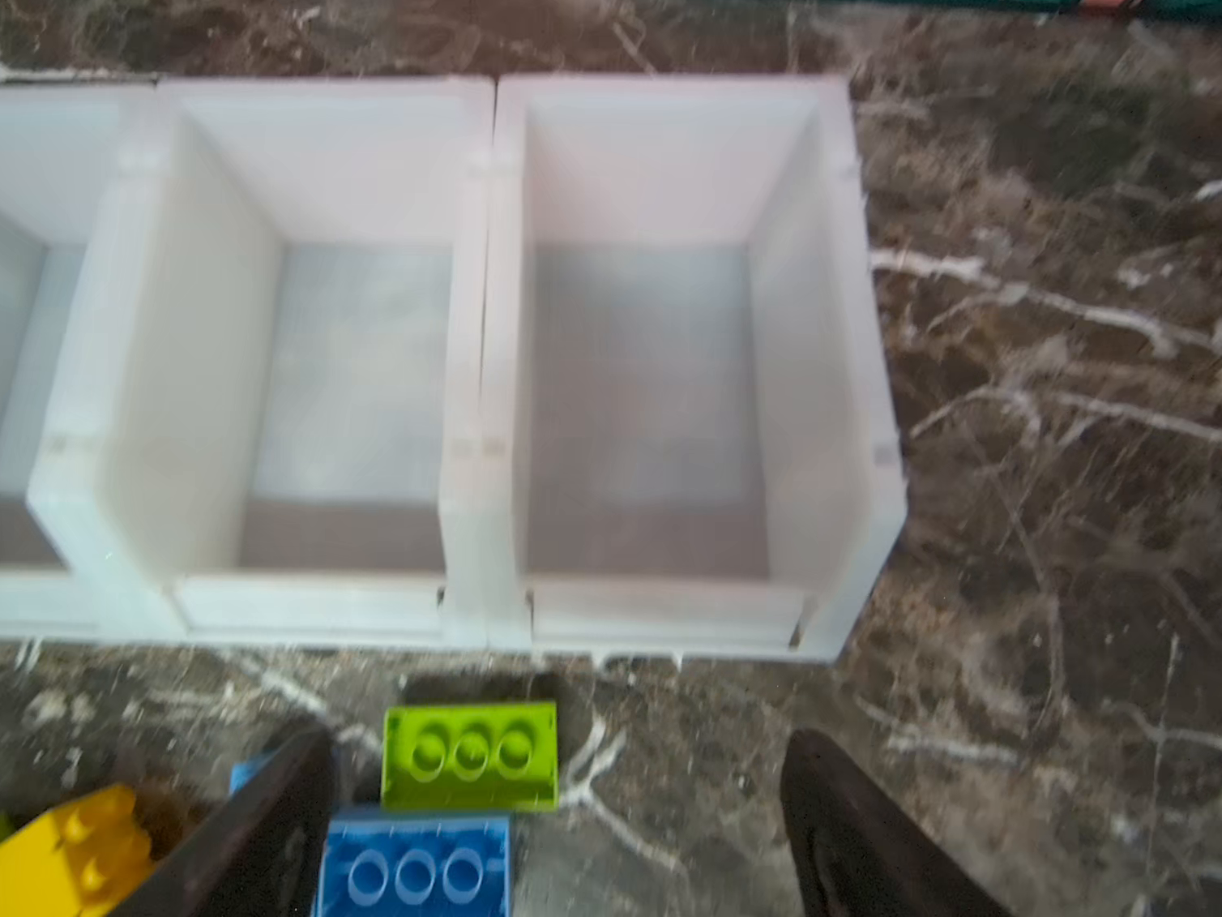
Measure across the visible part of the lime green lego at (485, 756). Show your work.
True span ~ 6.6 cm
Opposite edges: (383, 756), (557, 756)
Span in pixels = 557 - 383 = 174 px
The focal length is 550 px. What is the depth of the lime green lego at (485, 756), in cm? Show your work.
Depth = focal length * true span / span in pixels = 550 * 6.6 / 174 = 20.9 cm
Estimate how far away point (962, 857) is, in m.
0.199
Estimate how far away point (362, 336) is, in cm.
24.8
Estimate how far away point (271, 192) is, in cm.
22.7
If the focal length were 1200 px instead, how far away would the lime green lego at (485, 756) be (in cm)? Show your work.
Depth = focal length * true span / span in pixels = 1200 * 6.6 / 174 = 45.5 cm
